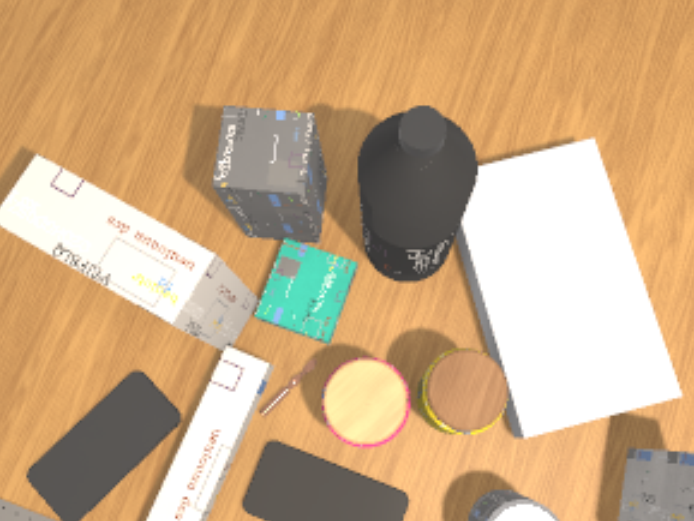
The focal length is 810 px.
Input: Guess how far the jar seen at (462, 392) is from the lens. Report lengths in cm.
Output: Around 64.2 centimeters.
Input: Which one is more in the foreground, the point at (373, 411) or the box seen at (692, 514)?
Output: The box seen at (692, 514) is the nearer one.
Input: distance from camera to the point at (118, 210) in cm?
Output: Its depth is about 60.1 centimeters.
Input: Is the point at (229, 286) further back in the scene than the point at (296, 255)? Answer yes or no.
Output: no
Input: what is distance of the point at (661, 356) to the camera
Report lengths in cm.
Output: 72.3 centimeters or so.
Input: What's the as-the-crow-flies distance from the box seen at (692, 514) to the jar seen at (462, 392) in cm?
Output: Around 18.6 centimeters.
